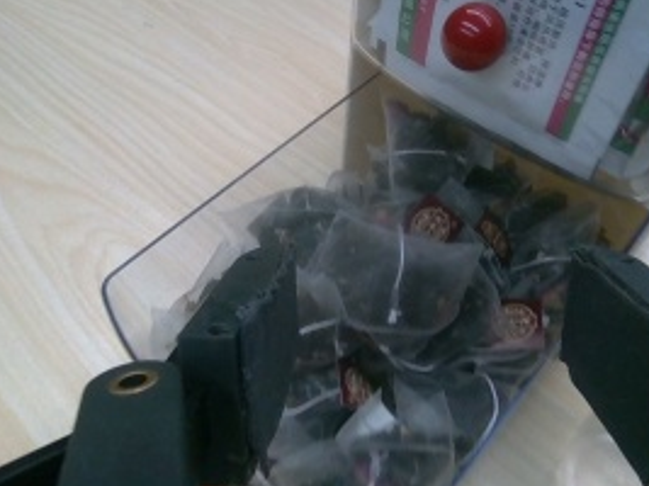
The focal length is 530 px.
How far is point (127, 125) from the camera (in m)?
0.31
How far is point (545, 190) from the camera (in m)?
0.21
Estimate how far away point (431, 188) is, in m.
0.21
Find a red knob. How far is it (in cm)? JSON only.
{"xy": [475, 35], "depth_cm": 13.4}
